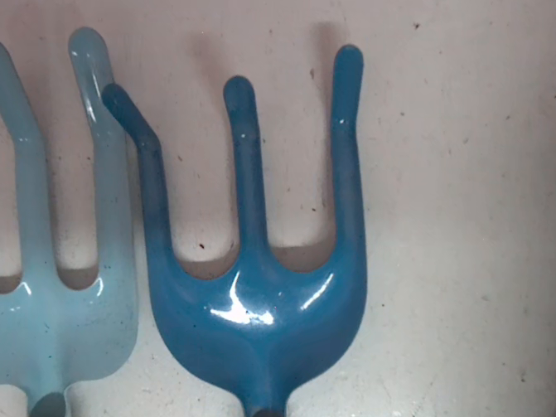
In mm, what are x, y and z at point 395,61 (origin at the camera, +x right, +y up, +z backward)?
(37, 43, -188)

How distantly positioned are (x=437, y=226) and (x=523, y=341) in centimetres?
4.8

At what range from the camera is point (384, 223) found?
0.188 m

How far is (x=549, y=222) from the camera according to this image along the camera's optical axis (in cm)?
19.1

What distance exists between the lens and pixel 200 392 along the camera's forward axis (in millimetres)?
186

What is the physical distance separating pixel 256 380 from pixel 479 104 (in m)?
0.110

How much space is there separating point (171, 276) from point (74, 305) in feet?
0.108

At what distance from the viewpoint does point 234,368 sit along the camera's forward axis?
0.571ft

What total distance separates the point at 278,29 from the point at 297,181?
0.148 feet

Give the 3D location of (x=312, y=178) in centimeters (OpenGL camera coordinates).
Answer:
(1.1, 0.8, -18.7)

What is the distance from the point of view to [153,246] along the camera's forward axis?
18.1 cm

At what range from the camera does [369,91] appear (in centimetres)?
18.8

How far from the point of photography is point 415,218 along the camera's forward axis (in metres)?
0.189

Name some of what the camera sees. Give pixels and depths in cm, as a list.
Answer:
- blue rake [263, 312]: 17.5 cm

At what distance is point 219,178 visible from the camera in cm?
18.5
